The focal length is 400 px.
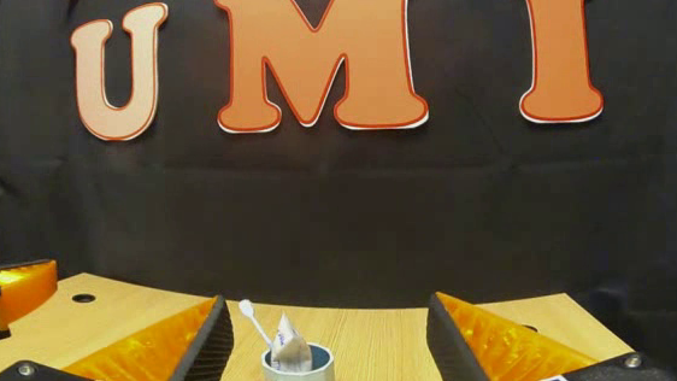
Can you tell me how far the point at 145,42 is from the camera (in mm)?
640

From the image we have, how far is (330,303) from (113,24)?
795 mm

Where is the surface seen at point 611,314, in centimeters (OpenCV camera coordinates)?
(56.4, 31.9, 61.9)

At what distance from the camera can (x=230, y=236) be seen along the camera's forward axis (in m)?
0.711

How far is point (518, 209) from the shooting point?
60.3 cm

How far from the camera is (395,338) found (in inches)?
23.37

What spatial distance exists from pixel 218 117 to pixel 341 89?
0.226 m

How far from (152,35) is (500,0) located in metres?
0.645

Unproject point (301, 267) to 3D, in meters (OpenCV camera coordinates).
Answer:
(-0.067, 0.163, 0.707)

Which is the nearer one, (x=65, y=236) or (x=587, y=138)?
(x=587, y=138)

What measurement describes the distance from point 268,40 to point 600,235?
71.5cm

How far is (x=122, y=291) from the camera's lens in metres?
0.754

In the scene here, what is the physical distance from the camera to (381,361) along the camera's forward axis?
526mm

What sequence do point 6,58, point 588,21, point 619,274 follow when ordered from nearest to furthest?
point 588,21
point 619,274
point 6,58

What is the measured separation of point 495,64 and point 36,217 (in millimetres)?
1089

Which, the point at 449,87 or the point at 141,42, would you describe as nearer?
the point at 449,87

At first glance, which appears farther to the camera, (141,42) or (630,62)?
(141,42)

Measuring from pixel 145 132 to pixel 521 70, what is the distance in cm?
69.7

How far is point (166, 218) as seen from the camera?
2.395 feet

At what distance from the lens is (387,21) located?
55.4cm

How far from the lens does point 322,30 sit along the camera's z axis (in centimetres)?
57.5

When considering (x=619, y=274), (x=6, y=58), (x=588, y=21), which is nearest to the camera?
(x=588, y=21)

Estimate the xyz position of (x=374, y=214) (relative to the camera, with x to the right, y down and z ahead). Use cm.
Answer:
(6.0, 4.6, 65.0)
